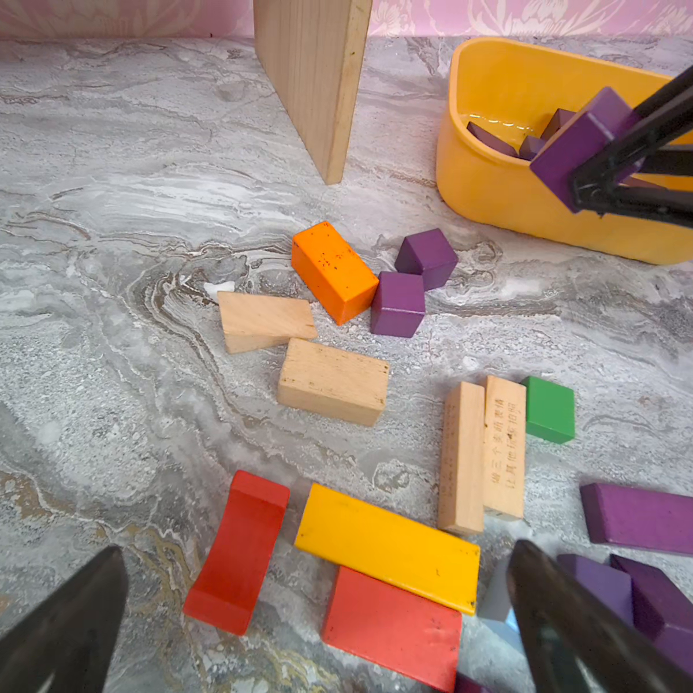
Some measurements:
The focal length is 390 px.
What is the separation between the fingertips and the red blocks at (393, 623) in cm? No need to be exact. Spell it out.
Eleven centimetres.
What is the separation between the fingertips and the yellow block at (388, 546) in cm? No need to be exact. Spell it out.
Eleven centimetres.
